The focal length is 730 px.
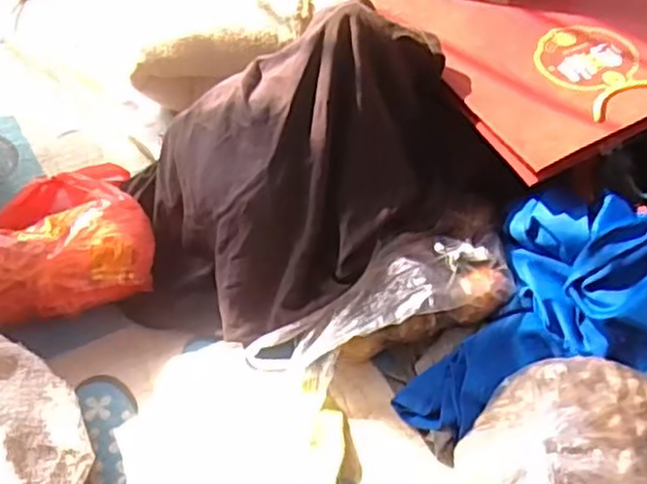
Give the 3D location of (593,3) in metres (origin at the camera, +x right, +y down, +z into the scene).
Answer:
(0.301, -0.266, 0.824)

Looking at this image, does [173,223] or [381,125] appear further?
[173,223]

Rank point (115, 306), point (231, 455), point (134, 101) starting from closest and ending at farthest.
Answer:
1. point (231, 455)
2. point (115, 306)
3. point (134, 101)

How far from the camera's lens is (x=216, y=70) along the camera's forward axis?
0.844m

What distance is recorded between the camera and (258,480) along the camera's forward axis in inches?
25.22

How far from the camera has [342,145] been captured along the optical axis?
26.30 inches

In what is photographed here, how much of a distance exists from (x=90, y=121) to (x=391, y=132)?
1.441 ft

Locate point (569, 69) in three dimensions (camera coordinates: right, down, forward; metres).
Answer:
(0.249, -0.175, 0.746)

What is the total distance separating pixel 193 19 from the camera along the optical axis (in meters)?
1.073

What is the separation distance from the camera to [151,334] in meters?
0.751

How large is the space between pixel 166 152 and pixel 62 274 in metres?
0.164

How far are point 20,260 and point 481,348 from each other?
0.440 metres

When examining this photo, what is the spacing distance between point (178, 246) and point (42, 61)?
16.67 inches

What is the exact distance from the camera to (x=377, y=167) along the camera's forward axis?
0.673 meters

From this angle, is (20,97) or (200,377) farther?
(20,97)

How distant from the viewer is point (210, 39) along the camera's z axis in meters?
0.834

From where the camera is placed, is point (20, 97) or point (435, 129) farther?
point (20, 97)

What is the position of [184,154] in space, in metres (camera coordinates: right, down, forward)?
(-0.139, -0.088, 0.728)

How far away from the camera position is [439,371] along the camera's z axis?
67.1cm

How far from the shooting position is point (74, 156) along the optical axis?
0.897 m

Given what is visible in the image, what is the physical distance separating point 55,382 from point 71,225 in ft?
0.510

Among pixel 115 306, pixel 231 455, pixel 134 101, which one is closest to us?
pixel 231 455

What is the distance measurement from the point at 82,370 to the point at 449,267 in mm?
371
